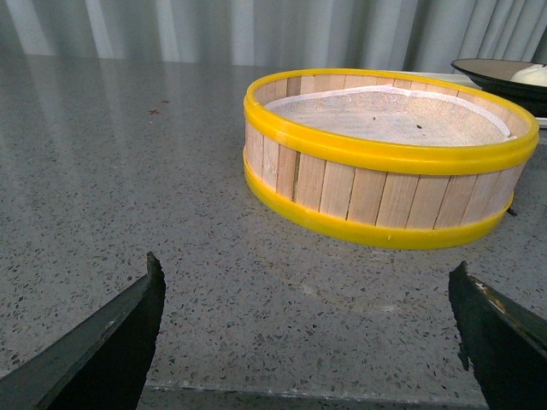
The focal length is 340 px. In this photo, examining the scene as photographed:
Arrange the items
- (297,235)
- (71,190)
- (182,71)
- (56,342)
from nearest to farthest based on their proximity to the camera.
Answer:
(56,342) → (297,235) → (71,190) → (182,71)

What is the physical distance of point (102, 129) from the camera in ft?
1.236

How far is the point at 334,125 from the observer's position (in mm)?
329

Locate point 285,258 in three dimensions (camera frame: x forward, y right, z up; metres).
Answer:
(0.205, 0.008, -0.029)

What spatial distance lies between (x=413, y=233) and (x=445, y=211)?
0.075ft

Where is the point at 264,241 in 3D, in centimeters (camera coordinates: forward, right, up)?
(21.8, -0.6, -2.0)

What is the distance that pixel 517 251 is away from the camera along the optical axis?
219mm

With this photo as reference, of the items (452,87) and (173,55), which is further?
(173,55)

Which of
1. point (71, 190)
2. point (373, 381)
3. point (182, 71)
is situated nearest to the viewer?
point (373, 381)

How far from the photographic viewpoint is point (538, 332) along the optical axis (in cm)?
7.2

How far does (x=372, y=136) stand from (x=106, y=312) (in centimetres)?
28.3

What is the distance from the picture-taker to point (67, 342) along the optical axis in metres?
0.068

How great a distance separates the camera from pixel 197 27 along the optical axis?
0.694 meters

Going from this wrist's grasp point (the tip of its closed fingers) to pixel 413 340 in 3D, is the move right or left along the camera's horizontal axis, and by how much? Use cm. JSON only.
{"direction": "right", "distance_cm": 5.6}

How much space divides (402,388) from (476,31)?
765mm

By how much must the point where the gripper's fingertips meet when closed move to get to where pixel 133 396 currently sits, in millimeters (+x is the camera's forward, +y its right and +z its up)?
(-19, -43, -24)

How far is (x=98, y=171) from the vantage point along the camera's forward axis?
291 mm

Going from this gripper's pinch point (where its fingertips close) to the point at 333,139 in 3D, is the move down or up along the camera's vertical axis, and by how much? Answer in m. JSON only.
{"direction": "up", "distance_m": 0.062}

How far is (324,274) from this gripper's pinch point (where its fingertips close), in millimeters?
96

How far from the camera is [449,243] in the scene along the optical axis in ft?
0.710

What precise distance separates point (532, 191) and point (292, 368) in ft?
0.897

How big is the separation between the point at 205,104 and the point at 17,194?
0.900 ft

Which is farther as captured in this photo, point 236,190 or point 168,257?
point 236,190

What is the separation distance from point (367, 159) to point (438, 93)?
0.695 feet

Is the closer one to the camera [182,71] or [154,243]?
[154,243]

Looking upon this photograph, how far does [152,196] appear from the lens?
259 mm

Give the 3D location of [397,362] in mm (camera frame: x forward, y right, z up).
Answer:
(148, 54, -67)
